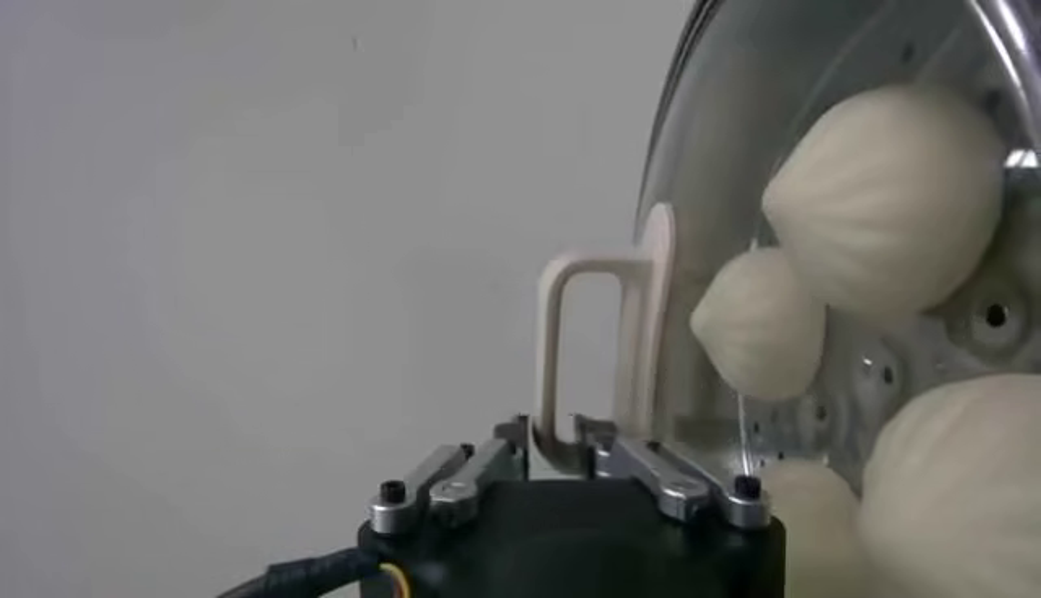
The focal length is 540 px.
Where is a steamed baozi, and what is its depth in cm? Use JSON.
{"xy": [757, 319], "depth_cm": 25.7}
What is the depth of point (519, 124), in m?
0.50
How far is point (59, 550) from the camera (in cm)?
62.7
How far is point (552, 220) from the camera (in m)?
0.53
